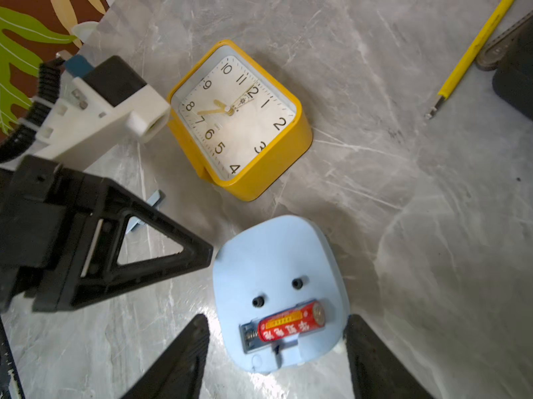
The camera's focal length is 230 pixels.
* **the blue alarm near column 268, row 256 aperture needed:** 9.2 centimetres
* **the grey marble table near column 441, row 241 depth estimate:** 16.2 centimetres
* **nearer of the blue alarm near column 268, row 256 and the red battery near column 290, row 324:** the red battery
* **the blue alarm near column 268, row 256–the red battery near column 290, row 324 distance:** 4.4 centimetres
